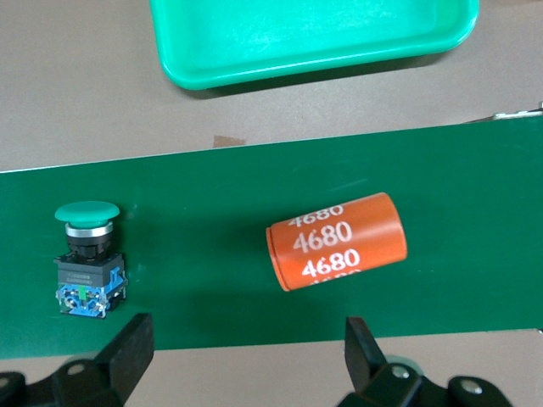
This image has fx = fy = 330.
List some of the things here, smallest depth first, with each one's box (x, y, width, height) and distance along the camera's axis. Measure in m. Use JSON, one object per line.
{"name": "orange cylindrical battery", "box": [266, 192, 141, 99], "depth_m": 0.190}
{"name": "green push button switch", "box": [55, 201, 65, 28], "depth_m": 0.218}
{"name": "green plastic tray", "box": [150, 0, 329, 90], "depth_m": 0.288}

